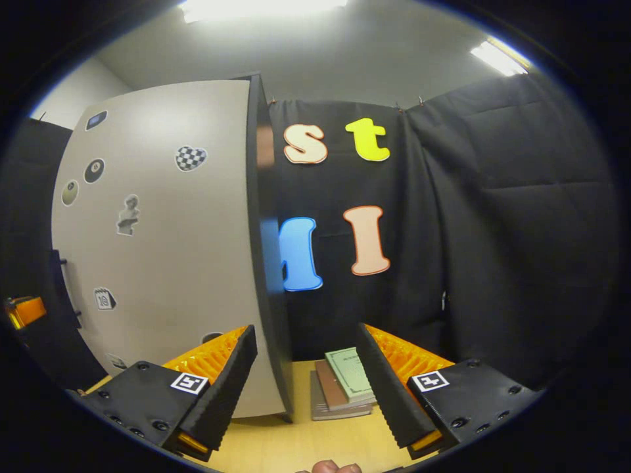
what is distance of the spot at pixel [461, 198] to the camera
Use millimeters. 661
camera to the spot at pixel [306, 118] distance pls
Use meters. 0.819
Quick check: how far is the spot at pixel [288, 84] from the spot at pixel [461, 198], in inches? 40.7
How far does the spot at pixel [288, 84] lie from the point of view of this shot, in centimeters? 82.6
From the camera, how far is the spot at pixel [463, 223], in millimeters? 655
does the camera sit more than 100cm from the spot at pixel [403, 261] no
